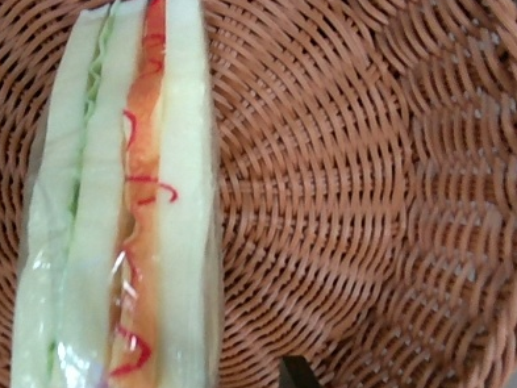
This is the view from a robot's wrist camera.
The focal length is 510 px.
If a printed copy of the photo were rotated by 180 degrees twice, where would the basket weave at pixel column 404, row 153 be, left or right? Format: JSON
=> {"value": "right"}
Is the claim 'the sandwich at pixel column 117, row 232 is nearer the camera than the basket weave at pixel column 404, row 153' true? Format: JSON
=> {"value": "yes"}
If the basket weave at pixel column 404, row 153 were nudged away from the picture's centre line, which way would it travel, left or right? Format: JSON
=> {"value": "right"}
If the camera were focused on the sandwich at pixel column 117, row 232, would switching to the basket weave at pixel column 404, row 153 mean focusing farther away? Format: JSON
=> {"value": "yes"}
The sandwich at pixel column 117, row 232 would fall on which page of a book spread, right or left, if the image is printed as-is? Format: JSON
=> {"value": "left"}
